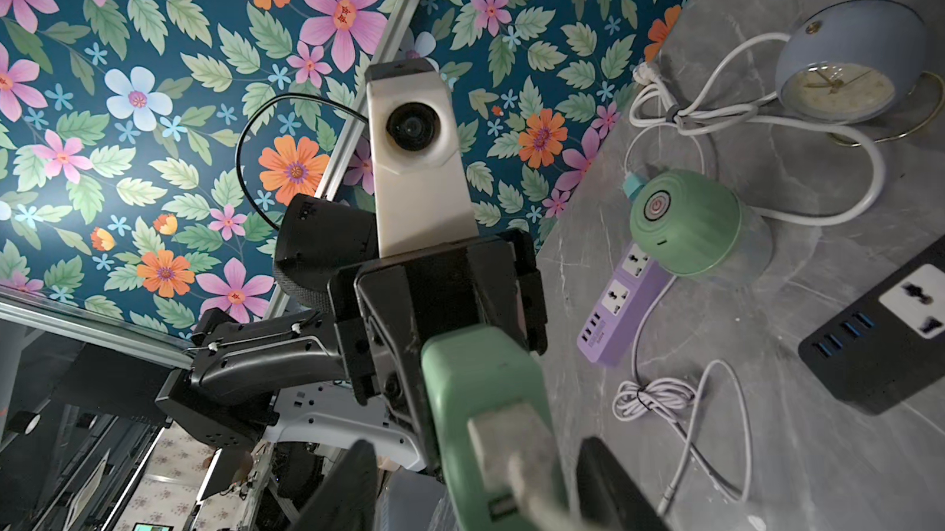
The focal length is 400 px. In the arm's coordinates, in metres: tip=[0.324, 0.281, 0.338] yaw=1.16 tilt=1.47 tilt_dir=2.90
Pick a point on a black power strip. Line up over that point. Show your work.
Black power strip: pixel (932, 317)
Where the gripper would land: (467, 459)
Error right in the picture: about 0.079 m
Error up in the picture: about 0.122 m
Picture right, in the arm's axes = (cos(yaw), sin(yaw)) = (cos(1.16), sin(1.16)) = (0.399, 0.917)
Picture up, in the arm's axes = (-sin(yaw), cos(yaw)) = (-0.917, 0.399)
Move = error right * picture right + error up * picture up = 0.079 * (0.399, 0.917) + 0.122 * (-0.917, 0.399) = (-0.080, 0.121) m
New position = tip + move = (0.324, 0.281) + (-0.080, 0.121) = (0.244, 0.402) m
Length of the move = sqrt((-0.080)^2 + 0.121^2) = 0.145 m
Already lined up (within 0.02 m)? 0.145 >= 0.02, so no
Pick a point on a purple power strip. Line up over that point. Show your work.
Purple power strip: pixel (637, 283)
Where the gripper would land: (467, 459)
Error right in the picture: about -0.084 m (measured parallel to the ground, though from here the point appears right of the landing spot)
Error up in the picture: about 0.292 m
Picture right, in the arm's axes = (cos(yaw), sin(yaw)) = (cos(1.16), sin(1.16)) = (0.399, 0.917)
Picture up, in the arm's axes = (-sin(yaw), cos(yaw)) = (-0.917, 0.399)
Move = error right * picture right + error up * picture up = -0.084 * (0.399, 0.917) + 0.292 * (-0.917, 0.399) = (-0.301, 0.039) m
New position = tip + move = (0.324, 0.281) + (-0.301, 0.039) = (0.023, 0.320) m
Length of the move = sqrt((-0.301)^2 + 0.039^2) = 0.304 m
Already lined up (within 0.02 m)? 0.304 >= 0.02, so no
